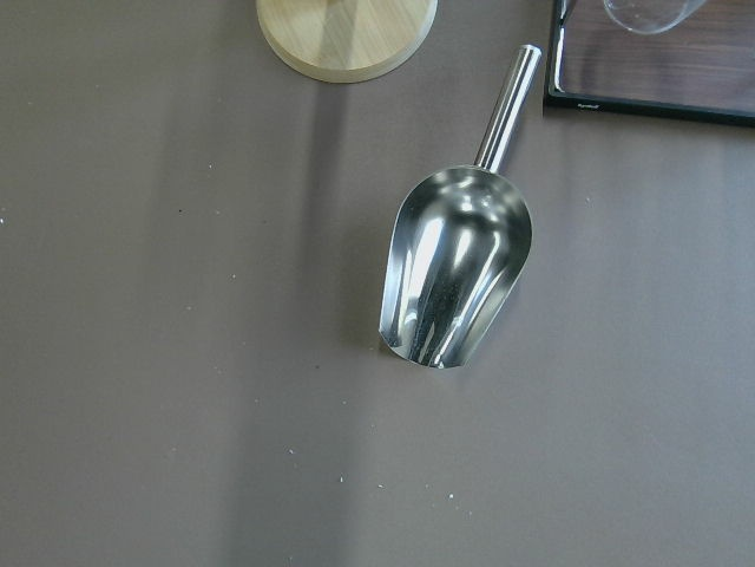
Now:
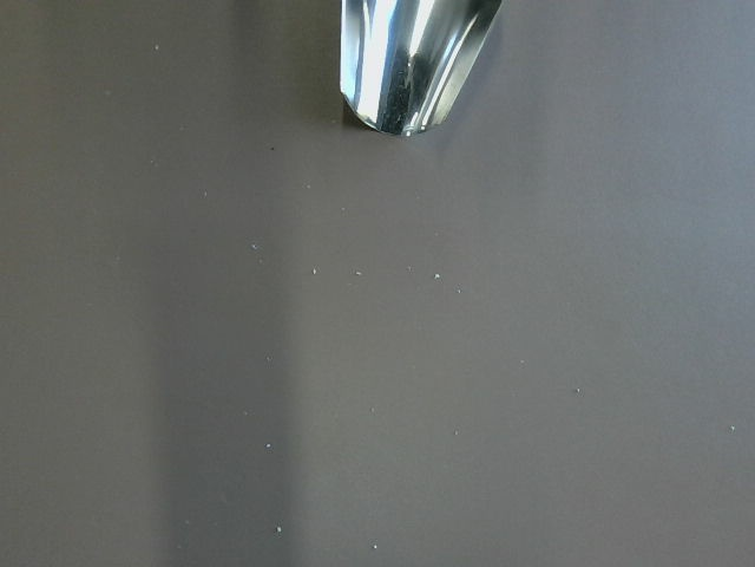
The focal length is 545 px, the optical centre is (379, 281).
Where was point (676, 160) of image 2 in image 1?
[675, 409]
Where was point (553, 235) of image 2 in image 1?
[561, 468]
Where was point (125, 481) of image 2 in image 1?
out of view
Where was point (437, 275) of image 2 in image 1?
[451, 495]
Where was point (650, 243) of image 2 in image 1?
[651, 485]
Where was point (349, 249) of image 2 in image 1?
[375, 463]
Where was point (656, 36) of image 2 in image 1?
[655, 300]
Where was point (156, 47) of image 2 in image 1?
[233, 276]
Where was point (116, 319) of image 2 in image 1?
[162, 505]
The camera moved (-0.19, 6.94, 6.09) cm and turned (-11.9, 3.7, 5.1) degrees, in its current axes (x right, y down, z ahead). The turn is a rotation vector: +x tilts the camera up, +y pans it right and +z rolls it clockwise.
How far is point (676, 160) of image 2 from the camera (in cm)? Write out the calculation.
Match in image 1: (675, 409)
Lens distortion: small
With the camera's turn undone = (675, 409) rotated by (11.9, -3.7, -5.1) degrees = (630, 268)
Disparity in y = 268 - 160 = 108 px
Pixels from centre = 268 - 281 = -13 px
Depth = (focal length × move down - pixels from centre × move ahead) / disparity = (545 × 6.94 - (-13) × 6.09) / 108 = (3782.3 - (-79.17)) / 108 = 3861.47 / 108 = 35.8 cm
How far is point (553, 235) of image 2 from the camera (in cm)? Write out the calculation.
Match in image 1: (561, 468)
Lens distortion: small
With the camera's turn undone = (561, 468) rotated by (11.9, -3.7, -5.1) degrees = (526, 332)
Disparity in y = 332 - 235 = 97 px
Pixels from centre = 332 - 281 = 51 px
Depth = (focal length × move down - pixels from centre × move ahead) / disparity = (545 × 6.94 - 51 × 6.09) / 97 = (3782.3 - 310.59) / 97 = 3471.71 / 97 = 35.8 cm
